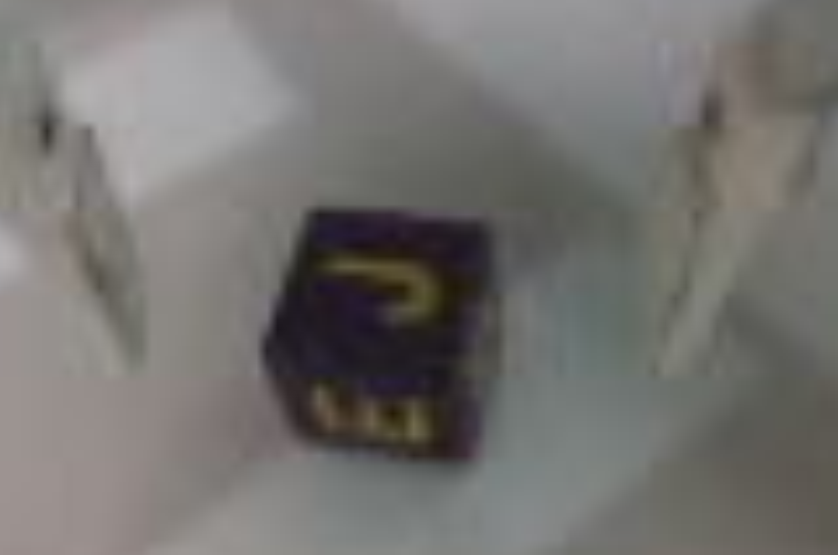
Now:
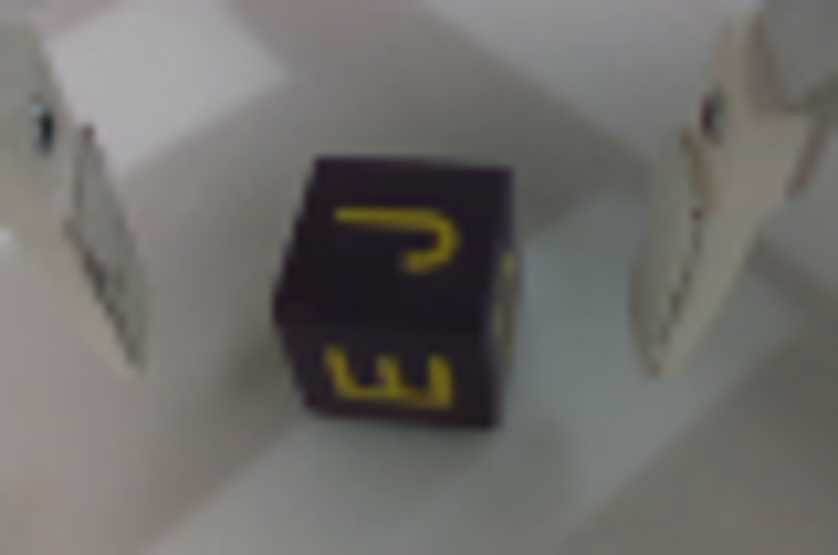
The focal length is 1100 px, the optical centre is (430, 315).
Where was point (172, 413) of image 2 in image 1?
[172, 437]
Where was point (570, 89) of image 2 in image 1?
[562, 132]
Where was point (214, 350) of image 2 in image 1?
[213, 378]
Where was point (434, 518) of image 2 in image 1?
[409, 546]
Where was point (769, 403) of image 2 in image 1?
[729, 447]
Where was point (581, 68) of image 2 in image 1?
[573, 111]
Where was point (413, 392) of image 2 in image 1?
[393, 430]
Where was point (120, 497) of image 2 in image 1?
[121, 515]
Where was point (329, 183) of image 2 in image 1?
[319, 235]
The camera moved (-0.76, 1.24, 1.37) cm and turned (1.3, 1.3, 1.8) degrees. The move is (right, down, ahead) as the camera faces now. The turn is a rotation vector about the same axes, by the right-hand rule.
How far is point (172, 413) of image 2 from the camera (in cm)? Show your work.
Same point in image 1: (172, 437)
Lens distortion: small
Without the rotation = (172, 437) rotated by (-1.3, -1.3, -1.8) degrees = (149, 472)
Parallax in y = 472 - 413 = 59 px
Pixels from centre = 472 - 315 = 157 px
Depth = (focal length × move down - pixels from centre × move ahead) / parallax = (1100 × 1.24 - 157 × 1.37) / 59 = (1364 - 215.09) / 59 = 1148.91 / 59 = 19.5 cm
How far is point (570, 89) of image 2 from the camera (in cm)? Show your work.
Same point in image 1: (562, 132)
Lens distortion: small
Without the rotation = (562, 132) rotated by (-1.3, -1.3, -1.8) degrees = (531, 154)
Parallax in y = 154 - 89 = 65 px
Pixels from centre = 154 - 315 = -161 px
Depth = (focal length × move down - pixels from centre × move ahead) / parallax = (1100 × 1.24 - (-161) × 1.37) / 65 = (1364 - (-220.57)) / 65 = 1584.57 / 65 = 24.4 cm
